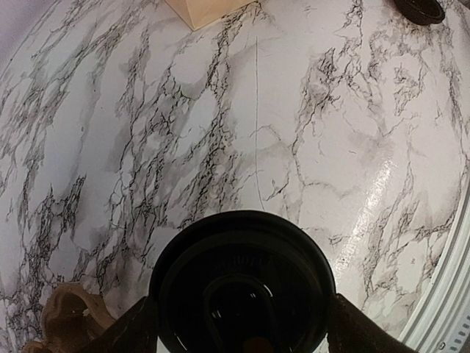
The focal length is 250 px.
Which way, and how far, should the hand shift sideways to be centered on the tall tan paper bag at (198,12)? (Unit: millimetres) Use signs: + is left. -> +46
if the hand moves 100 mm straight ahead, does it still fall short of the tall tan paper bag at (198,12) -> Yep.
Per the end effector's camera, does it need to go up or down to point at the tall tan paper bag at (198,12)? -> up
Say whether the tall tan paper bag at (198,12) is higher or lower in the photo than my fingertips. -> Higher.
